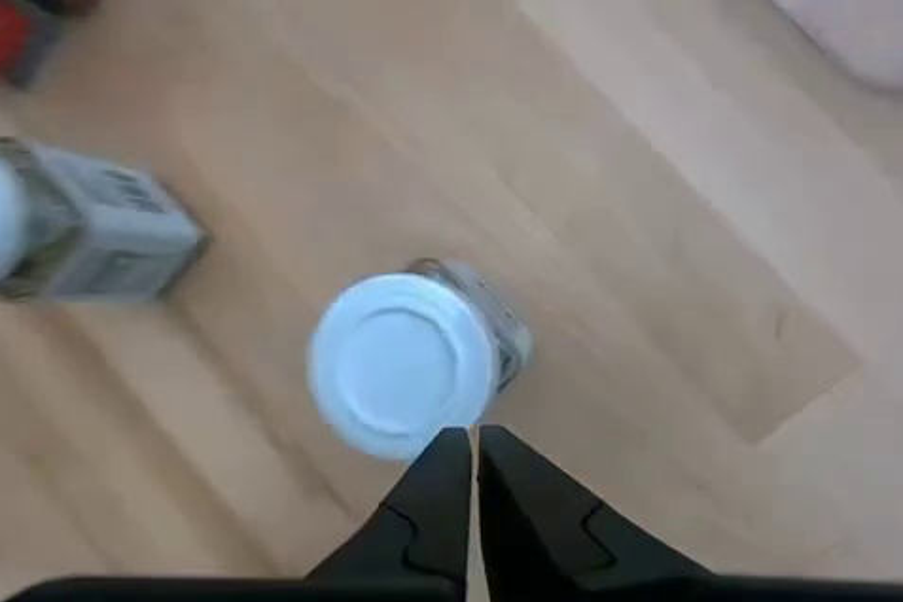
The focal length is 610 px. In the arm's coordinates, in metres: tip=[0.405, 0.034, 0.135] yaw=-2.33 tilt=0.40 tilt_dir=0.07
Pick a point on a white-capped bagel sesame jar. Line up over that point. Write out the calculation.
White-capped bagel sesame jar: at (407, 364)
Going straight down, the gripper lands at: (546, 360)
Error right in the image ≈ -0.023 m
Error up in the image ≈ 0.010 m
Image right, in the arm's axes = (cos(yaw), sin(yaw)) = (cos(-2.33), sin(-2.33)) = (-0.688, -0.725)
Image up, in the arm's axes = (-sin(yaw), cos(yaw)) = (0.725, -0.688)
Move = error right × image right + error up × image up = -0.023 × (-0.688, -0.725) + 0.010 × (0.725, -0.688) = (0.023, 0.010) m
New position = tip + move = (0.405, 0.034) + (0.023, 0.010) = (0.428, 0.044) m
Length of the move = √(0.023² + 0.010²) = 0.025 m
Lined up before the move (within 0.02 m)? 0.025 ≥ 0.02, so no
